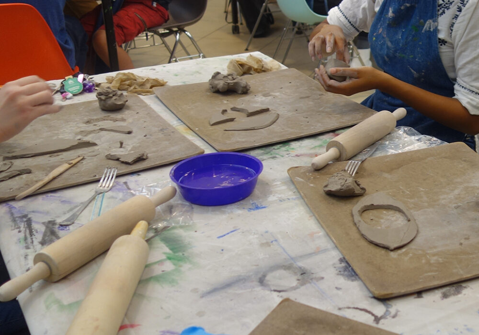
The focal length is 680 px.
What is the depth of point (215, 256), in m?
1.15
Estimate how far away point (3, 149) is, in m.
1.48
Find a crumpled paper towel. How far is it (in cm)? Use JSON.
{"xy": [132, 83], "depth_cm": 184.0}
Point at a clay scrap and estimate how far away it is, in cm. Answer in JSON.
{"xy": [50, 148], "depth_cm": 146.7}
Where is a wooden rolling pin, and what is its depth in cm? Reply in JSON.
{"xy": [359, 138], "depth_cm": 141.7}
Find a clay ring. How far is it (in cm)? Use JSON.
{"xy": [384, 233], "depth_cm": 115.8}
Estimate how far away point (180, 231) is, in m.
1.21
